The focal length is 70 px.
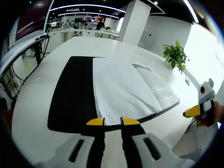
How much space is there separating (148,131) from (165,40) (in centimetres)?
311.9

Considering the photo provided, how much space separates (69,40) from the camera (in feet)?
1.76

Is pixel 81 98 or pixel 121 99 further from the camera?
pixel 121 99

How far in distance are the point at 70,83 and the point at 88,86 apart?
52mm

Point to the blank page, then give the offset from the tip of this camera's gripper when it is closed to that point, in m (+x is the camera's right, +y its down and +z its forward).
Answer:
[119, 91], offset (0.014, -0.037, 0.088)

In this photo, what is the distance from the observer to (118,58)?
1.240ft

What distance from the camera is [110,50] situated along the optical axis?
18.81 inches

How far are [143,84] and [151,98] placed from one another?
0.06 m

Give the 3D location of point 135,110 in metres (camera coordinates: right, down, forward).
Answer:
(0.057, 0.067, 0.167)

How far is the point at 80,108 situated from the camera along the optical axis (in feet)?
0.47

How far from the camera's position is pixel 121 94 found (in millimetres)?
198

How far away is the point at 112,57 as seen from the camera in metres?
0.39

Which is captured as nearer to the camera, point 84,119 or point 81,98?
point 84,119

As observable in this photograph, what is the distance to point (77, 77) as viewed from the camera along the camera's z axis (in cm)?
21.0

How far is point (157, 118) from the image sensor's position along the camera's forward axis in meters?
0.17

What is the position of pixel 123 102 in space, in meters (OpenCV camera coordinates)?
(0.027, 0.047, 0.179)

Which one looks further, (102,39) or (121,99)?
(102,39)

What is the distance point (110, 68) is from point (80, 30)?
2.31m
